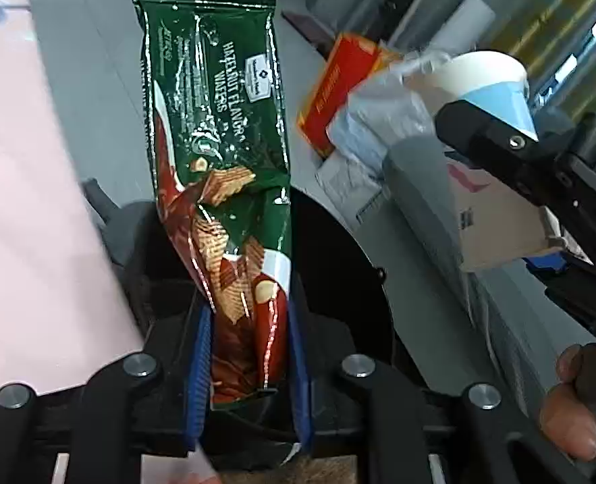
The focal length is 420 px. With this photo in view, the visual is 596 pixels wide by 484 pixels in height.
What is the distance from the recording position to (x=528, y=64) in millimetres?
1460

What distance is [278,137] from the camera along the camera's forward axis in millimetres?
110

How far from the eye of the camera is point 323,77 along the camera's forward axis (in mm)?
1142

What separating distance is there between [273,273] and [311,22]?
220.4 centimetres

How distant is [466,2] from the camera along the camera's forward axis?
1.368 metres

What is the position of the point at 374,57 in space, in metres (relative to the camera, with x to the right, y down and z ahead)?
(0.226, -0.505, 1.059)

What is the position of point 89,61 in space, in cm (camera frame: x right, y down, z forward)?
(-54.3, -46.6, 90.9)

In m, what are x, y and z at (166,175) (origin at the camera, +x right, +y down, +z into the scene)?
(-0.034, -0.017, 0.103)

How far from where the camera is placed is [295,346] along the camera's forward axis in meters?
0.094

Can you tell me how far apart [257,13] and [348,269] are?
296mm

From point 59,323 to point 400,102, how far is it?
0.872 meters

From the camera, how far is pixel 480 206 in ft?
0.500

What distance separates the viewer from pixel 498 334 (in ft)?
2.015

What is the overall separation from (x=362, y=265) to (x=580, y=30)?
168.2cm

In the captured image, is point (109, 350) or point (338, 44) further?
point (338, 44)

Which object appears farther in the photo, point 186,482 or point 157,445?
point 186,482

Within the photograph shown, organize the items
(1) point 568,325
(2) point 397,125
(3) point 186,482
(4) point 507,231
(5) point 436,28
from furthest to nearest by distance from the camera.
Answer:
1. (5) point 436,28
2. (2) point 397,125
3. (1) point 568,325
4. (3) point 186,482
5. (4) point 507,231

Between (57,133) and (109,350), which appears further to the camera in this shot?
(57,133)

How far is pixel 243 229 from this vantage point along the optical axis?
0.358ft

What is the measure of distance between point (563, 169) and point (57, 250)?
24.9 centimetres

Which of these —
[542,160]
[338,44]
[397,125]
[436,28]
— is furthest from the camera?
[436,28]

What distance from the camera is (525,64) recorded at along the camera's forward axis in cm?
147.2

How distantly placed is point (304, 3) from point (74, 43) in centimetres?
163.3
